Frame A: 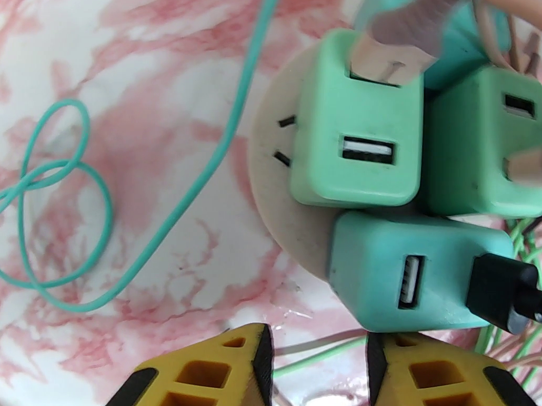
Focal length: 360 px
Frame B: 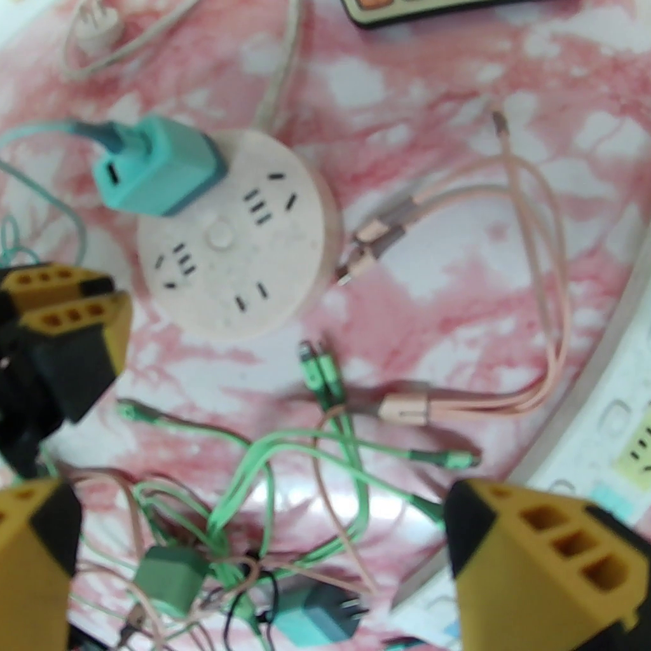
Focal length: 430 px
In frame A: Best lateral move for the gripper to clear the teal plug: left.
